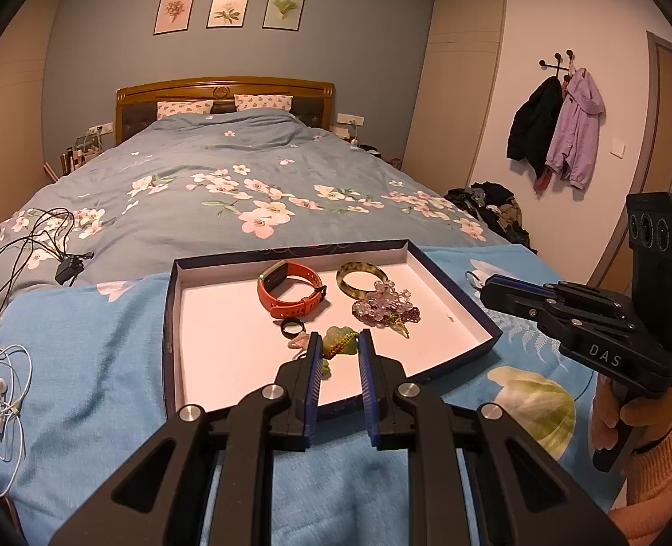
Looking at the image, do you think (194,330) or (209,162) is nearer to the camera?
(194,330)

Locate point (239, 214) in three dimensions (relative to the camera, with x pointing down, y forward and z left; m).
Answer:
(-0.116, 0.512, 0.192)

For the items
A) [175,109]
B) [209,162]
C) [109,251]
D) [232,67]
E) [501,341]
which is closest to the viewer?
[501,341]

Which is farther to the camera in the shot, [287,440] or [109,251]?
[109,251]

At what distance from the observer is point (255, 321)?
24.6 cm

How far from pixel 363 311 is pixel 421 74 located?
274.7cm

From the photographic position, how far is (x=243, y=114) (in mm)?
1582

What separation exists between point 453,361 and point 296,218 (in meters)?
0.44

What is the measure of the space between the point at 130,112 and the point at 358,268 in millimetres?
2270

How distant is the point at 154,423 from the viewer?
143 mm

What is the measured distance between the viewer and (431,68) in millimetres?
1886

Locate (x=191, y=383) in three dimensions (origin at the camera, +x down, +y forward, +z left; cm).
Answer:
(8.7, 18.0, 11.3)

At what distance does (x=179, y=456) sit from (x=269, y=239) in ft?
1.50

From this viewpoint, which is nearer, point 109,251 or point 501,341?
point 501,341

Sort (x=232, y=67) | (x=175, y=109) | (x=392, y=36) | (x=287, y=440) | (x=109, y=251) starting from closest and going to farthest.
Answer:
(x=287, y=440), (x=109, y=251), (x=175, y=109), (x=232, y=67), (x=392, y=36)

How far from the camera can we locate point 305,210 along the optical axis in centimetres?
61.9

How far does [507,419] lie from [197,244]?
1.567ft

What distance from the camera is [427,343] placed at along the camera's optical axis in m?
0.26

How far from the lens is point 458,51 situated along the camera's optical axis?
1.55 metres

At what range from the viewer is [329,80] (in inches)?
74.05

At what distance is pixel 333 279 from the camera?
0.32m

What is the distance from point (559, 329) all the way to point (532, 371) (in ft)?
0.57

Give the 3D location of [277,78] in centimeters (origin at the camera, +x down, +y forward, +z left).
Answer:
(-151.1, 170.4, 45.8)
